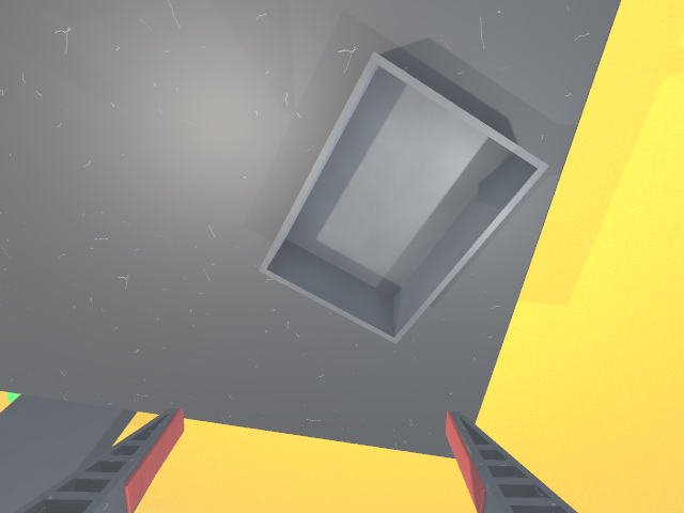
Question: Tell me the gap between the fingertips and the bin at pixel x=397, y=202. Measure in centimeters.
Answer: 25.8

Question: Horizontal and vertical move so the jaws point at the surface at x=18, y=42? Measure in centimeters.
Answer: 28.7 left; 21.4 up

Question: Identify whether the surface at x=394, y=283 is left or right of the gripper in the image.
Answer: right

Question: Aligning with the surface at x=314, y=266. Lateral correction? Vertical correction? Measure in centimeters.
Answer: 1.9 left; 0.3 up

